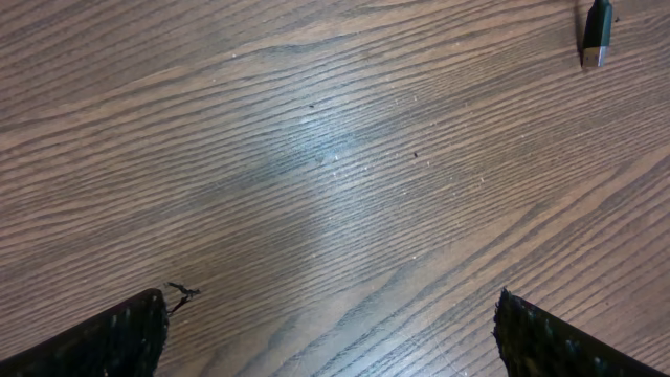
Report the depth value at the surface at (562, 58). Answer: approx. 23.8cm
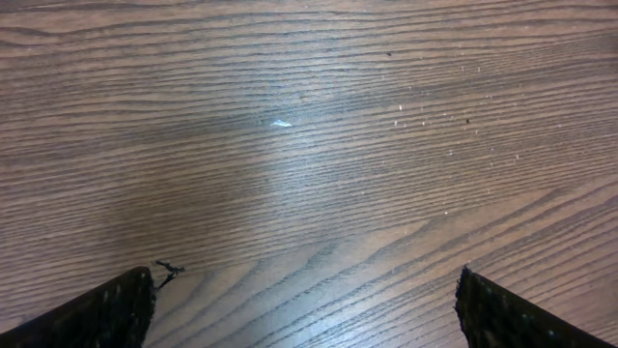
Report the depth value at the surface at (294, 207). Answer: approx. 20.0cm
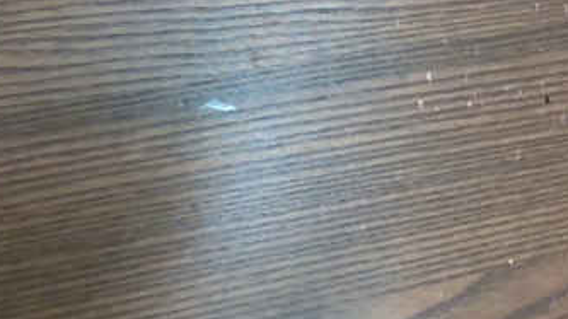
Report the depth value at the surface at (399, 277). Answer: approx. 21.0cm
